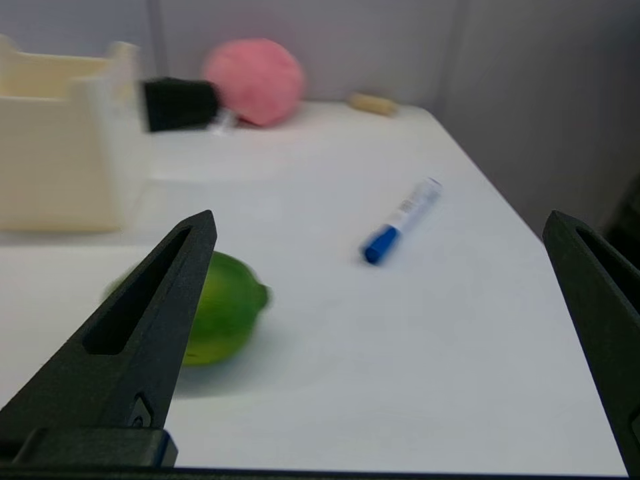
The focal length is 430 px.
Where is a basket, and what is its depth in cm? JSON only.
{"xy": [25, 167], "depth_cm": 29.7}
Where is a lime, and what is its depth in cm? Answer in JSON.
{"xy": [224, 310], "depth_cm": 22.6}
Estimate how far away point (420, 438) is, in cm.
22.5
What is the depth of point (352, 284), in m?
0.318
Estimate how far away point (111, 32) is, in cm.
54.5
